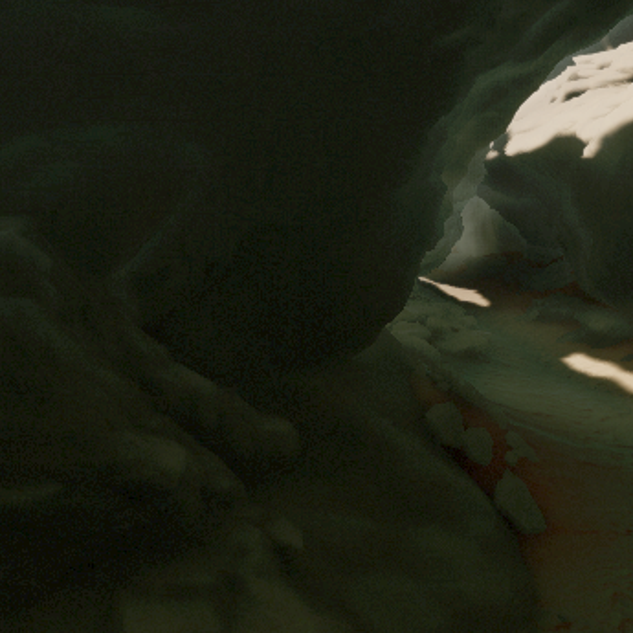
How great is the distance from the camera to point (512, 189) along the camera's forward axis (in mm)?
39509

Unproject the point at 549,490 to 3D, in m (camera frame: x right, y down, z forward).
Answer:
(5.10, 3.91, 14.00)

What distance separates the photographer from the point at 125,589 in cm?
822

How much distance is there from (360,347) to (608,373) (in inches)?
599

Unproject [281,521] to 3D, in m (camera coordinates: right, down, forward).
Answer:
(-0.68, 3.63, 10.39)

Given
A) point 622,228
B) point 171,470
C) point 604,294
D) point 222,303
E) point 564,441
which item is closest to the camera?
point 171,470

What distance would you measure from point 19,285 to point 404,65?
32.1ft

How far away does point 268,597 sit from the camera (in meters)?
8.68

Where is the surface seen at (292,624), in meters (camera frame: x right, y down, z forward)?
(-0.38, 4.32, 8.29)

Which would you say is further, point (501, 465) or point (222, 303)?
point (501, 465)

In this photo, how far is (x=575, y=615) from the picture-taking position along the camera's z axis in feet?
36.6

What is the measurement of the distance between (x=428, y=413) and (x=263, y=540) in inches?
233

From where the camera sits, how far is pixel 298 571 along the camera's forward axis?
9722 millimetres

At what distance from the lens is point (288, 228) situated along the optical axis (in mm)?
12990

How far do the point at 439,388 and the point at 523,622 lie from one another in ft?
19.4

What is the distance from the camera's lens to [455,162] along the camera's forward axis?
1885 centimetres

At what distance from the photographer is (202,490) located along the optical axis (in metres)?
9.34

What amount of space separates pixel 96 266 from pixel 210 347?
290 cm

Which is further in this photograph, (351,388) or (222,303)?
(351,388)

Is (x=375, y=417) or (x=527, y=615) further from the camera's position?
(x=375, y=417)

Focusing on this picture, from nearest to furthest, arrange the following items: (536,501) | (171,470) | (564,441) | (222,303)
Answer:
(171,470) < (222,303) < (536,501) < (564,441)

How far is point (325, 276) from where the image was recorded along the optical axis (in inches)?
514

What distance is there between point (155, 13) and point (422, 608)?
569 inches
